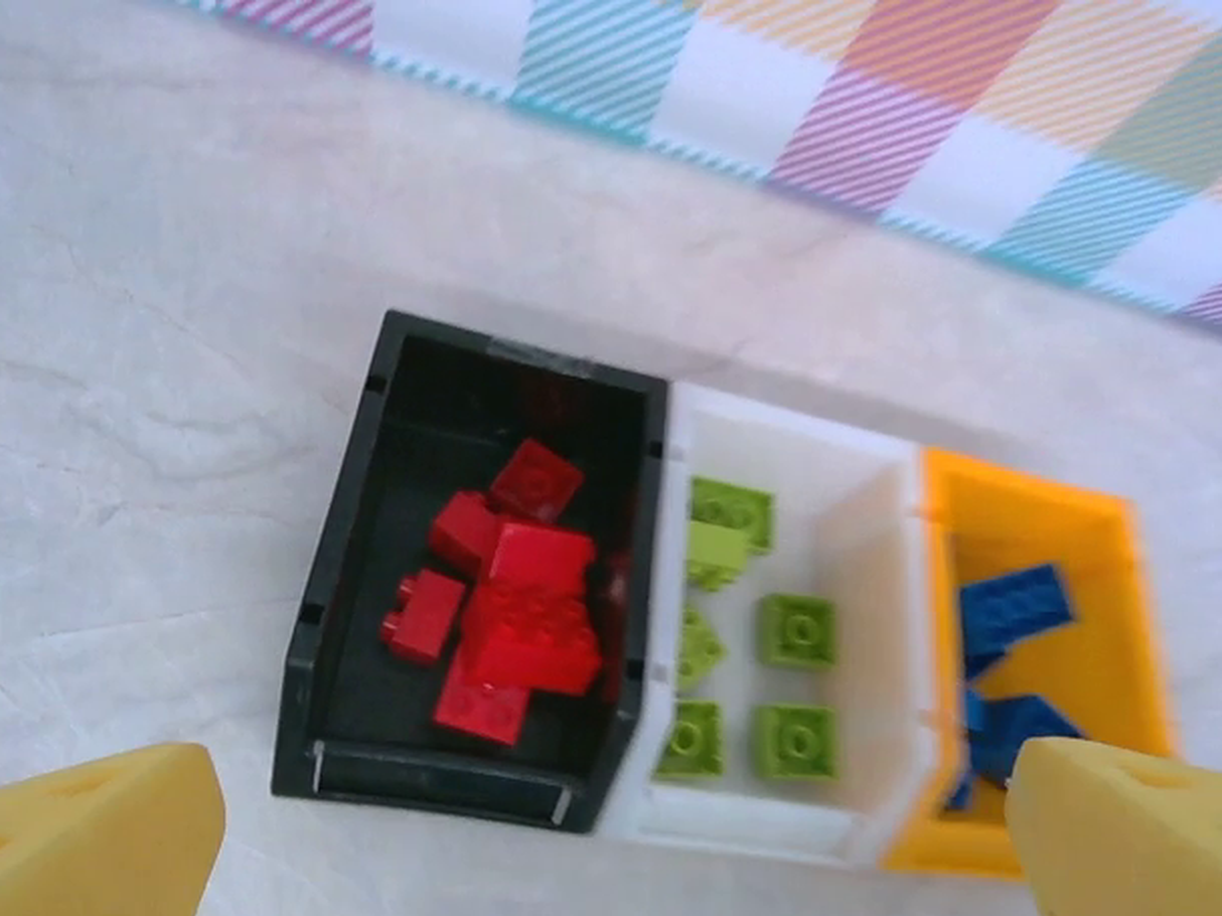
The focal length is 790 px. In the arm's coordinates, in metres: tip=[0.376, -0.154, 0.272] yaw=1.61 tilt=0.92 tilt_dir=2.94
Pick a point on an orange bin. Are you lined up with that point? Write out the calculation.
Orange bin: pixel (1122, 604)
Where the gripper would land if lowered vertically: (416, 829)
Offset right in the picture ≈ 0.308 m
Offset up in the picture ≈ 0.094 m
Picture right, in the arm's axes = (cos(yaw), sin(yaw)) = (cos(1.61), sin(1.61)) = (-0.039, 0.999)
Picture up, in the arm's axes = (-sin(yaw), cos(yaw)) = (-0.999, -0.039)
Move = offset right × picture right + offset up × picture up = 0.308 × (-0.039, 0.999) + 0.094 × (-0.999, -0.039) = (-0.106, 0.304) m
Target = tip + move = (0.376, -0.154) + (-0.106, 0.304) = (0.270, 0.150) m
Length of the move = √((-0.106)² + 0.304²) = 0.322 m
Lined up (within 0.02 m)? 0.322 ≥ 0.02, so no
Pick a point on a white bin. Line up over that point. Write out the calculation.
White bin: pixel (860, 504)
Where the gripper would land if lowered vertically: (416, 829)
Offset right in the picture ≈ 0.190 m
Offset up in the picture ≈ 0.142 m
Picture right, in the arm's axes = (cos(yaw), sin(yaw)) = (cos(1.61), sin(1.61)) = (-0.039, 0.999)
Picture up, in the arm's axes = (-sin(yaw), cos(yaw)) = (-0.999, -0.039)
Move = offset right × picture right + offset up × picture up = 0.190 × (-0.039, 0.999) + 0.142 × (-0.999, -0.039) = (-0.149, 0.184) m
Target = tip + move = (0.376, -0.154) + (-0.149, 0.184) = (0.227, 0.030) m
Length of the move = √((-0.149)² + 0.184²) = 0.237 m
Already lined up (within 0.02 m)? 0.237 ≥ 0.02, so no
